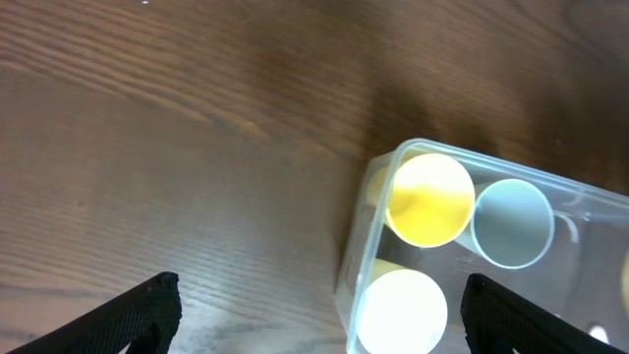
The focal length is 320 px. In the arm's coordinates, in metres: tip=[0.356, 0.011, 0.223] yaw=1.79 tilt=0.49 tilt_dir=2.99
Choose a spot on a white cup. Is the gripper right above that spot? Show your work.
White cup: pixel (403, 321)
Where the gripper would land: (272, 211)
Error right in the picture ≈ 0.100 m
Error up in the picture ≈ -0.081 m
Picture right, in the arm's axes = (cos(yaw), sin(yaw)) = (cos(1.79), sin(1.79)) = (-0.217, 0.976)
Picture up, in the arm's axes = (-sin(yaw), cos(yaw)) = (-0.976, -0.217)
Move = error right * picture right + error up * picture up = 0.100 * (-0.217, 0.976) + (-0.081) * (-0.976, -0.217) = (0.057, 0.115) m
Goal = tip + move = (0.356, 0.011) + (0.057, 0.115) = (0.413, 0.126) m
Length of the move = sqrt(0.057^2 + 0.115^2) = 0.128 m
Lined up (within 0.02 m)? 0.128 >= 0.02, so no
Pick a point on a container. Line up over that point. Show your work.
Container: pixel (571, 283)
Where the gripper would land: (272, 211)
Error right in the picture ≈ 0.363 m
Error up in the picture ≈ -0.093 m
Picture right, in the arm's axes = (cos(yaw), sin(yaw)) = (cos(1.79), sin(1.79)) = (-0.217, 0.976)
Picture up, in the arm's axes = (-sin(yaw), cos(yaw)) = (-0.976, -0.217)
Move = error right * picture right + error up * picture up = 0.363 * (-0.217, 0.976) + (-0.093) * (-0.976, -0.217) = (0.012, 0.374) m
Goal = tip + move = (0.356, 0.011) + (0.012, 0.374) = (0.368, 0.385) m
Length of the move = sqrt(0.012^2 + 0.374^2) = 0.374 m
Already lined up (within 0.02 m)? 0.374 >= 0.02, so no
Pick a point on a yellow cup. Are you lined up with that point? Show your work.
Yellow cup: pixel (430, 205)
Where the gripper would land: (272, 211)
Error right in the picture ≈ 0.150 m
Error up in the picture ≈ 0.008 m
Picture right, in the arm's axes = (cos(yaw), sin(yaw)) = (cos(1.79), sin(1.79)) = (-0.217, 0.976)
Picture up, in the arm's axes = (-sin(yaw), cos(yaw)) = (-0.976, -0.217)
Move = error right * picture right + error up * picture up = 0.150 * (-0.217, 0.976) + 0.008 * (-0.976, -0.217) = (-0.040, 0.145) m
Goal = tip + move = (0.356, 0.011) + (-0.040, 0.145) = (0.316, 0.156) m
Length of the move = sqrt((-0.040)^2 + 0.145^2) = 0.150 m
Lined up (within 0.02 m)? 0.150 >= 0.02, so no
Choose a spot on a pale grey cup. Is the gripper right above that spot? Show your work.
Pale grey cup: pixel (507, 234)
Where the gripper would land: (272, 211)
Error right in the picture ≈ 0.223 m
Error up in the picture ≈ -0.020 m
Picture right, in the arm's axes = (cos(yaw), sin(yaw)) = (cos(1.79), sin(1.79)) = (-0.217, 0.976)
Picture up, in the arm's axes = (-sin(yaw), cos(yaw)) = (-0.976, -0.217)
Move = error right * picture right + error up * picture up = 0.223 * (-0.217, 0.976) + (-0.020) * (-0.976, -0.217) = (-0.029, 0.222) m
Goal = tip + move = (0.356, 0.011) + (-0.029, 0.222) = (0.327, 0.233) m
Length of the move = sqrt((-0.029)^2 + 0.222^2) = 0.224 m
Lined up (within 0.02 m)? 0.224 >= 0.02, so no
